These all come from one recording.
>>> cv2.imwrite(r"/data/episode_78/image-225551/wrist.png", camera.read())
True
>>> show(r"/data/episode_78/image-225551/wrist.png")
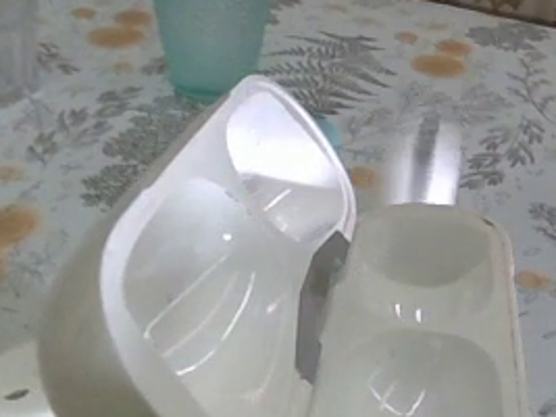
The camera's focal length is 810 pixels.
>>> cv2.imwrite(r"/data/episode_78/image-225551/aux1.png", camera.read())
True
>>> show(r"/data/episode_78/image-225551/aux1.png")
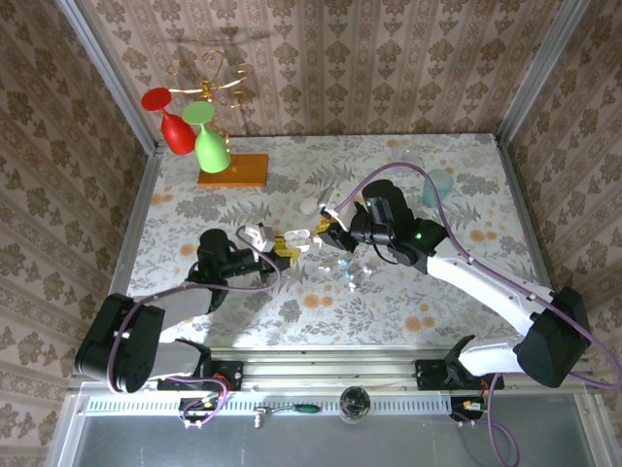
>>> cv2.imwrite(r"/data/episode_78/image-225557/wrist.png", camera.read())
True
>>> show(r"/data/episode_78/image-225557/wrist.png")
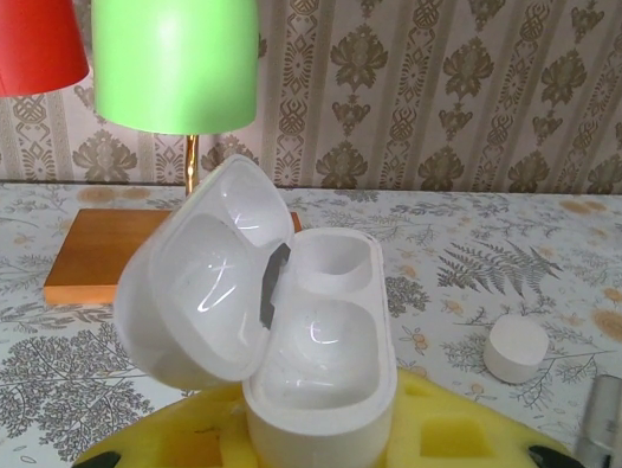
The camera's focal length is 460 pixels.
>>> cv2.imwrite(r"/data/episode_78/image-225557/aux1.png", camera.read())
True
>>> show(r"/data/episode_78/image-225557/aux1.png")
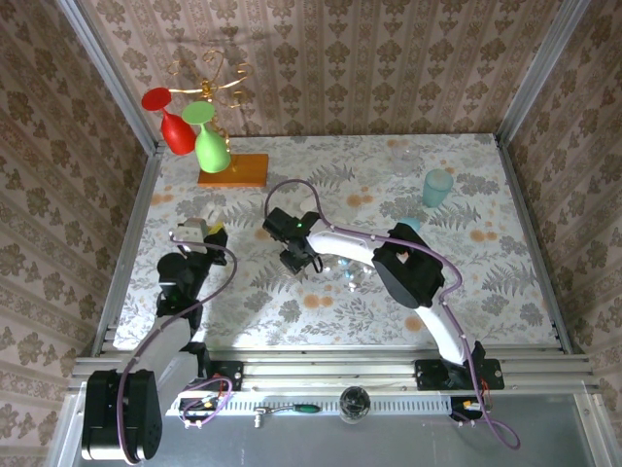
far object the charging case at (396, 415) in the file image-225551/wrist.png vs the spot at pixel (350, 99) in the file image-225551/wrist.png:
the spot at pixel (350, 99) in the file image-225551/wrist.png
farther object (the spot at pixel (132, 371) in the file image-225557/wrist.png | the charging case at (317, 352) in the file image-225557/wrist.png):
the spot at pixel (132, 371) in the file image-225557/wrist.png
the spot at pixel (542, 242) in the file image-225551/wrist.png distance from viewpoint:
41.0cm
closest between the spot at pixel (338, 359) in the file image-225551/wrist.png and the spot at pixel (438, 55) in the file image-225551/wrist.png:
the spot at pixel (338, 359) in the file image-225551/wrist.png
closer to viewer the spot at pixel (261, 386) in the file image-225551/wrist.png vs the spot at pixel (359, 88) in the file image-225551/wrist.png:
the spot at pixel (261, 386) in the file image-225551/wrist.png
